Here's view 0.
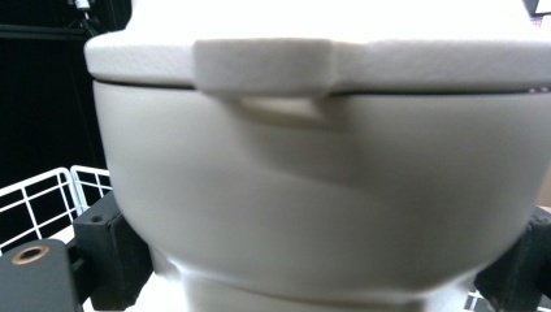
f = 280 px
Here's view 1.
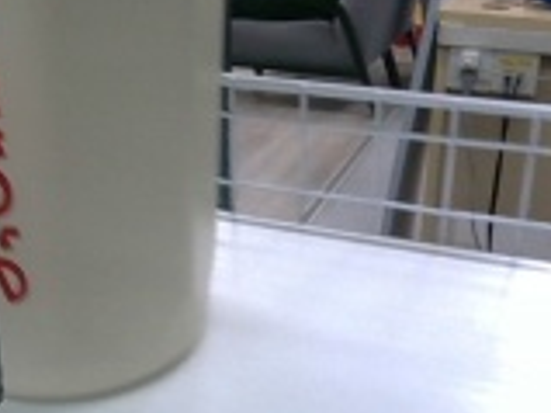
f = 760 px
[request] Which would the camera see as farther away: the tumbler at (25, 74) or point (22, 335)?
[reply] point (22, 335)
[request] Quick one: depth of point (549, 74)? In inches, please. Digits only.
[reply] 56.1
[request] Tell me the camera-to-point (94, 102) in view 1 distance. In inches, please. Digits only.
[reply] 5.8
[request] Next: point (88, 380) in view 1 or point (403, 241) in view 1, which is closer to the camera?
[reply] point (88, 380) in view 1
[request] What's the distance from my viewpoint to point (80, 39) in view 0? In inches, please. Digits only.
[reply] 40.3
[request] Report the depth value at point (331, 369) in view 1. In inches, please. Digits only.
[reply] 7.3
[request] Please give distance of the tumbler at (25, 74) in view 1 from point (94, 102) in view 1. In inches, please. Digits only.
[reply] 0.5
